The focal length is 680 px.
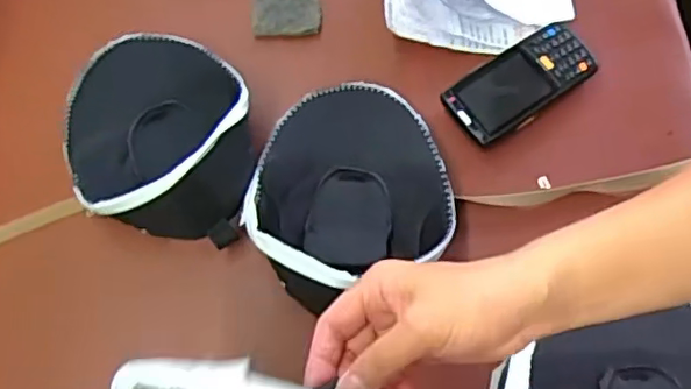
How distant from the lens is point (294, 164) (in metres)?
0.607

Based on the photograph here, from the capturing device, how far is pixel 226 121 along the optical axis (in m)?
0.561

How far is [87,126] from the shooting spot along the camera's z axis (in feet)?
2.057

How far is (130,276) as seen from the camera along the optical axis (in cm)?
58.7

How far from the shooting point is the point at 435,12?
65.8 cm

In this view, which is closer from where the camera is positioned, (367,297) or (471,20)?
(367,297)

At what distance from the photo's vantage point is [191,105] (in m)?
0.626

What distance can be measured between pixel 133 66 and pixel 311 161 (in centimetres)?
20.4

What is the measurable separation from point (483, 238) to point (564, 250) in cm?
20.9

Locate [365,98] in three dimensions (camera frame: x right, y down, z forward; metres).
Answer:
(0.019, -0.091, 0.642)

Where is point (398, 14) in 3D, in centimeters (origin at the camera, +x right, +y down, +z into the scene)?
(5.2, -17.5, 66.4)

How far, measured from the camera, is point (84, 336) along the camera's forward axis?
1.901ft

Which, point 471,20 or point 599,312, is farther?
point 471,20

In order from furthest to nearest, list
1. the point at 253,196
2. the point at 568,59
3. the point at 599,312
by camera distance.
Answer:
the point at 568,59 → the point at 253,196 → the point at 599,312

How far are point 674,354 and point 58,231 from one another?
0.525 metres

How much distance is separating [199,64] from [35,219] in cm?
20.8

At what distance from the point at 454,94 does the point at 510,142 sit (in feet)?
0.221

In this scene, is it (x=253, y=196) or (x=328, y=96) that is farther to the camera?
(x=328, y=96)

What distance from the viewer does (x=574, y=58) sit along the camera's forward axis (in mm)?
634

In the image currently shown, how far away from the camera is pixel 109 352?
1.876 feet

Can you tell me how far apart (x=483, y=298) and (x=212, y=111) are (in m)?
0.321

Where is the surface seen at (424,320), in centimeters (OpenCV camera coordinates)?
(4.4, 7.0, 37.9)

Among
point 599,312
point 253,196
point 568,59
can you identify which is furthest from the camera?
point 568,59
